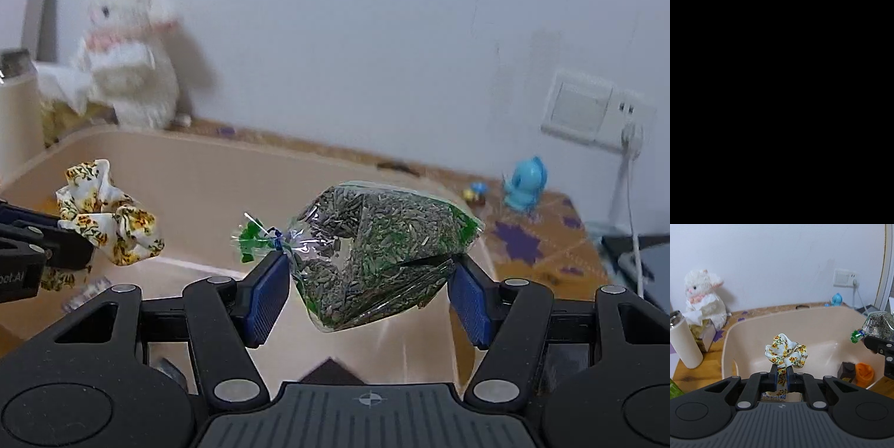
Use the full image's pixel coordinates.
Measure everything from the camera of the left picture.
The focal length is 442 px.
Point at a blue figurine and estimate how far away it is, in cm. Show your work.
Position in the image: (529, 183)
Opposite edges: (510, 175), (543, 192)
Apparent size = sqrt((543 - 510)**2 + (192 - 175)**2) = 37 px
Real size ~ 4.8 cm
Distance = focal length * real size / apparent size = 442 * 4.8 / 37 = 57.3 cm
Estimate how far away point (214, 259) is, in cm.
35.2
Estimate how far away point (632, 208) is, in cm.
62.4
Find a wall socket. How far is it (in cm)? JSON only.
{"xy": [596, 106], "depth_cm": 56.0}
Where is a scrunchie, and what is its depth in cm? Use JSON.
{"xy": [107, 218], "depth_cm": 19.3}
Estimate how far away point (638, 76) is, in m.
0.536
